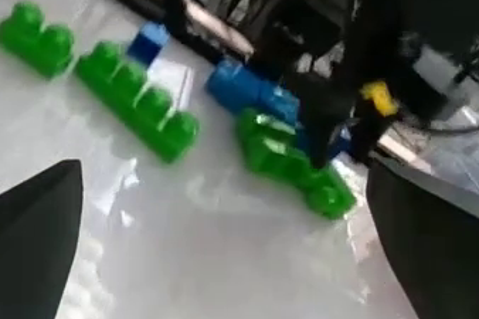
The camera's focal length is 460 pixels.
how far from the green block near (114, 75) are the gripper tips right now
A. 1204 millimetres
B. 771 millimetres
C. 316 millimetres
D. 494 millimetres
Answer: C. 316 millimetres
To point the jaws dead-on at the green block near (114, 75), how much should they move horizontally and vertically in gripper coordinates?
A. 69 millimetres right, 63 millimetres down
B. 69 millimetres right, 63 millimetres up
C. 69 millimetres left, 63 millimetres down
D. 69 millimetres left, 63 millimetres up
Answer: C. 69 millimetres left, 63 millimetres down
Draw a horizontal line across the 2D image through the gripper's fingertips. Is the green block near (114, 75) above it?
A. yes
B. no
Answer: A. yes
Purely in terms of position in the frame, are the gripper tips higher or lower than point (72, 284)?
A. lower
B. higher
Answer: B. higher
